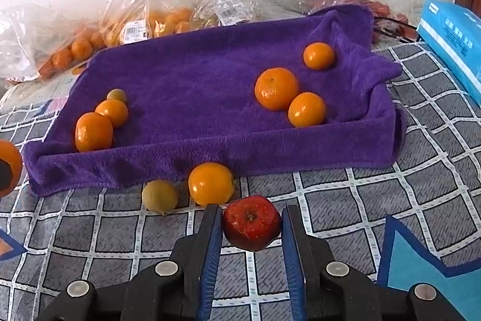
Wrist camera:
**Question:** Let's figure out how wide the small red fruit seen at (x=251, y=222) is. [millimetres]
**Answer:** roughly 23 mm

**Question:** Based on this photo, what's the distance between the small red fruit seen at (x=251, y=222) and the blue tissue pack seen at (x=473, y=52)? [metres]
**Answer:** roughly 0.302 m

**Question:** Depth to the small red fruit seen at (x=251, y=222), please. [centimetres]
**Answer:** roughly 10.8 cm

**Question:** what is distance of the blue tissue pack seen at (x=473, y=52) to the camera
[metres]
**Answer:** roughly 0.239 m

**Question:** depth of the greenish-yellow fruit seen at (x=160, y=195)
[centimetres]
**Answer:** roughly 21.0 cm

